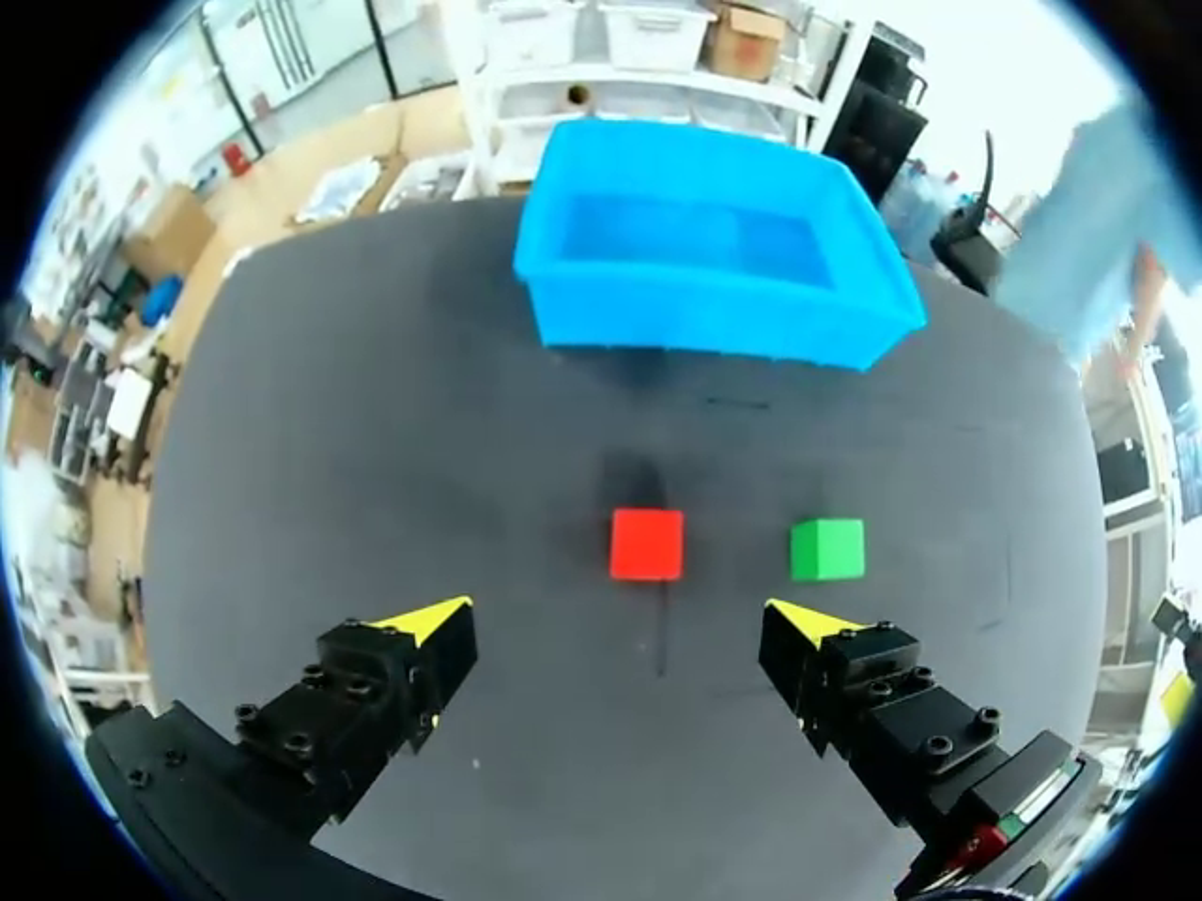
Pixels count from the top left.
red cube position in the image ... (645, 545)
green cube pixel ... (827, 549)
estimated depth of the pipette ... pipette not visible
